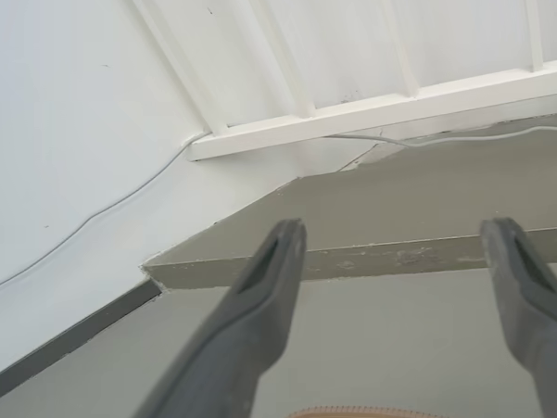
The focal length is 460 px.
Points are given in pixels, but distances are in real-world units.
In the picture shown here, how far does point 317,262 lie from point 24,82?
0.556 meters

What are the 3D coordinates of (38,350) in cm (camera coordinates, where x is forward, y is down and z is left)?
(100.5, 27.6, 45.8)

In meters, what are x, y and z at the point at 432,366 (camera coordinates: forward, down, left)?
(0.606, 0.220, -0.214)

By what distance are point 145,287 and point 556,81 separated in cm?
87.9

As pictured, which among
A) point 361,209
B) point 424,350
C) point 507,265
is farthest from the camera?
point 361,209

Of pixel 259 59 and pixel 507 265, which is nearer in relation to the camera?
pixel 507 265

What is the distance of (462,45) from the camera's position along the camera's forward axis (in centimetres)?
83.7

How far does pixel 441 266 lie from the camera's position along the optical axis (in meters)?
0.717

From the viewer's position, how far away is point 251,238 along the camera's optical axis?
3.018 feet

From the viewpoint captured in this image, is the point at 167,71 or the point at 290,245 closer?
the point at 290,245

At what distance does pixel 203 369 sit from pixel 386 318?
2.216ft

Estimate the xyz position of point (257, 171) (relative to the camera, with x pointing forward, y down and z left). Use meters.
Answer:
(1.016, -0.082, 0.038)

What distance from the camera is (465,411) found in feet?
1.758

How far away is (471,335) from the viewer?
0.609 meters

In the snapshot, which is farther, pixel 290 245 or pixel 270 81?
pixel 270 81

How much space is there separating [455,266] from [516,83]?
1.000 feet

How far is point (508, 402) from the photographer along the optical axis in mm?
517

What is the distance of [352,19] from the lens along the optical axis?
87.8cm

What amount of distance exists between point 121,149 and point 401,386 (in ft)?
2.099

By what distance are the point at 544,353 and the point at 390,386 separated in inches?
23.70

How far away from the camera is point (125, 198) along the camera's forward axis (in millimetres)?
942

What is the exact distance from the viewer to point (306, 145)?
1.017 m

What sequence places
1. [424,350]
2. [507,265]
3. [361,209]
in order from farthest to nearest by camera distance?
[361,209], [424,350], [507,265]
